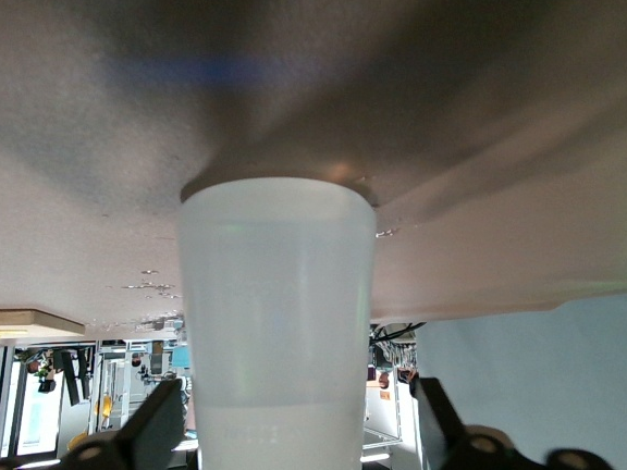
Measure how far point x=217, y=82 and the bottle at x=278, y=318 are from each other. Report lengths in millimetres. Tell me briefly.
The vector from point x=217, y=82 to the bottle at x=278, y=318 has a length of 67 mm.

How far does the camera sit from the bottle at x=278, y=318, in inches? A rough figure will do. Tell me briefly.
From where the picture was taken, the bottle at x=278, y=318 is about 5 in away.

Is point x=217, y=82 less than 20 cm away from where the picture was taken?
yes

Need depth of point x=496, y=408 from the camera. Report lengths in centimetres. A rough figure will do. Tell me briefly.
Looking through the camera, point x=496, y=408 is about 167 cm away.

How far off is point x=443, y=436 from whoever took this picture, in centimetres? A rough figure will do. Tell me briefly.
The distance from the camera to point x=443, y=436 is 11 cm.

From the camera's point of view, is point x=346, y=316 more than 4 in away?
yes

